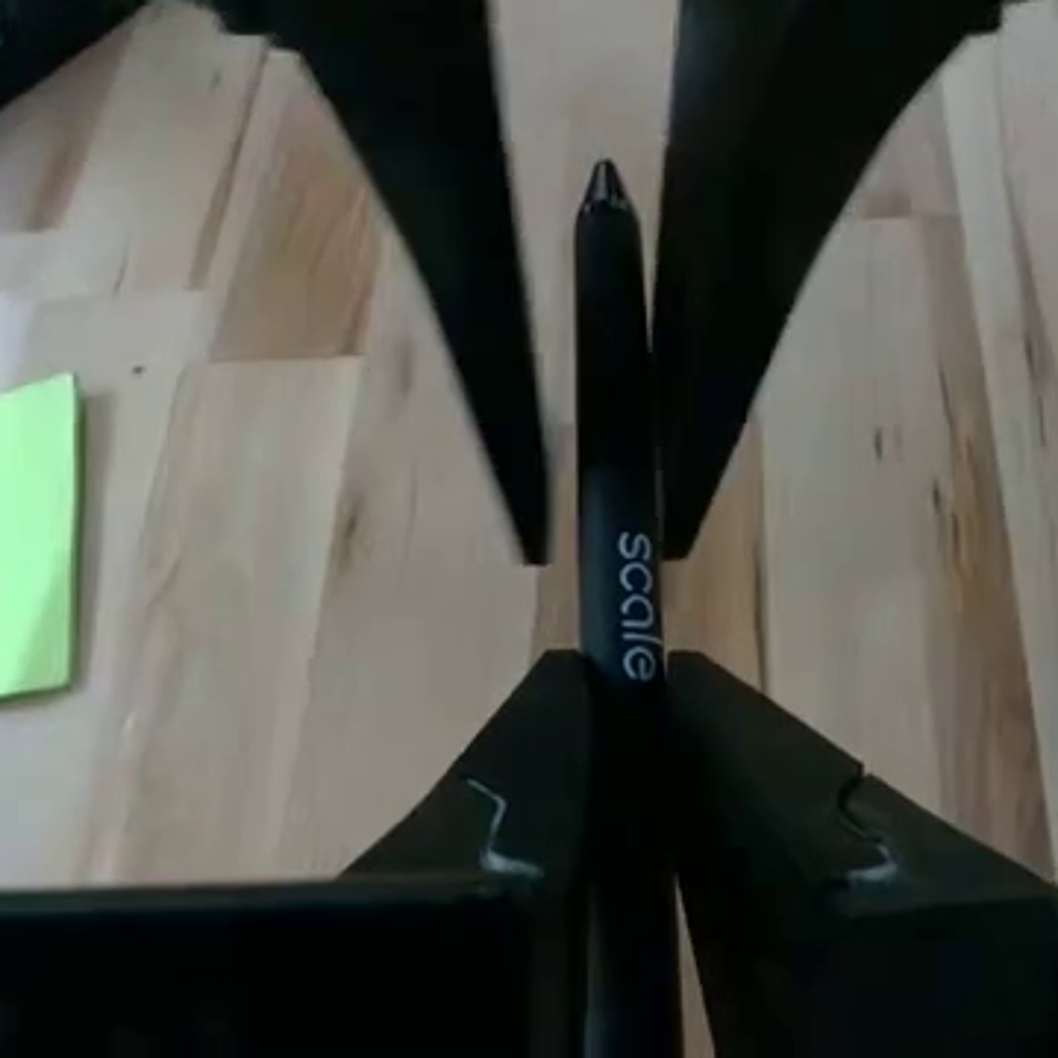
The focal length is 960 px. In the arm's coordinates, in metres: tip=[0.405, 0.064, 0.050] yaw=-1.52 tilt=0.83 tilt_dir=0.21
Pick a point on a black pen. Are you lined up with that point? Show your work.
Black pen: at (603, 442)
Going straight down, the gripper lands at: (687, 810)
Error right in the picture ≈ -0.003 m
Error up in the picture ≈ 0.026 m
Picture right, in the arm's axes = (cos(yaw), sin(yaw)) = (cos(-1.52), sin(-1.52)) = (0.051, -0.999)
Picture up, in the arm's axes = (-sin(yaw), cos(yaw)) = (0.999, 0.051)
Move = error right * picture right + error up * picture up = -0.003 * (0.051, -0.999) + 0.026 * (0.999, 0.051) = (0.026, 0.004) m
New position = tip + move = (0.405, 0.064) + (0.026, 0.004) = (0.431, 0.068) m
Distance to move = sqrt(0.026^2 + 0.004^2) = 0.026 m
Lined up (within 0.02 m)? 0.026 >= 0.02, so no
